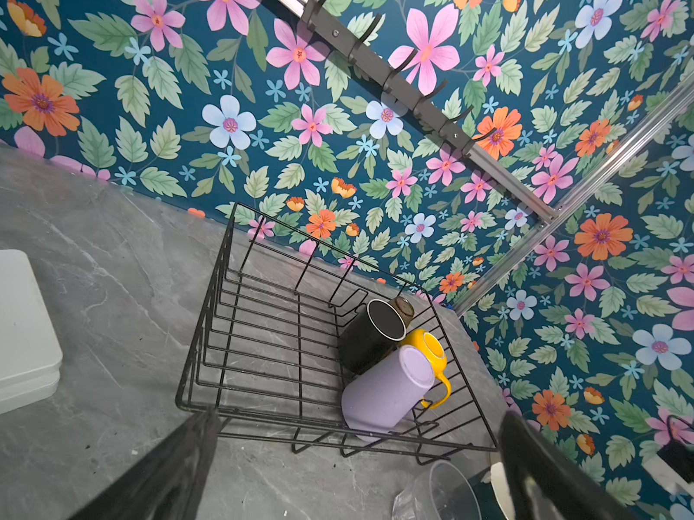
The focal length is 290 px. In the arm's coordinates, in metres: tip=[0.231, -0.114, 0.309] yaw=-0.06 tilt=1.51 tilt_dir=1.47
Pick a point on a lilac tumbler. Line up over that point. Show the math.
Lilac tumbler: at (381, 396)
Going straight down, the gripper lands: below the picture
Error right in the picture ~ 0.168 m
Error up in the picture ~ 0.194 m
Picture right, in the arm's axes = (cos(yaw), sin(yaw)) = (cos(-0.06), sin(-0.06)) = (0.998, -0.060)
Picture up, in the arm's axes = (-sin(yaw), cos(yaw)) = (0.060, 0.998)
Move = error right * picture right + error up * picture up = 0.168 * (0.998, -0.060) + 0.194 * (0.060, 0.998) = (0.179, 0.184) m
New position = tip + move = (0.231, -0.114) + (0.179, 0.184) = (0.410, 0.070) m
Length of the move = sqrt(0.179**2 + 0.184**2) = 0.257 m
Already lined up (within 0.02 m)? 0.257 >= 0.02, so no
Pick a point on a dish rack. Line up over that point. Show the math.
Dish rack: at (263, 369)
Going straight down, the gripper lands: below the picture
Error right in the picture ~ 0.027 m
Error up in the picture ~ 0.244 m
Picture right, in the arm's axes = (cos(yaw), sin(yaw)) = (cos(-0.06), sin(-0.06)) = (0.998, -0.060)
Picture up, in the arm's axes = (-sin(yaw), cos(yaw)) = (0.060, 0.998)
Move = error right * picture right + error up * picture up = 0.027 * (0.998, -0.060) + 0.244 * (0.060, 0.998) = (0.042, 0.242) m
New position = tip + move = (0.231, -0.114) + (0.042, 0.242) = (0.273, 0.128) m
Length of the move = sqrt(0.042**2 + 0.242**2) = 0.246 m
Already lined up (within 0.02 m)? 0.246 >= 0.02, so no
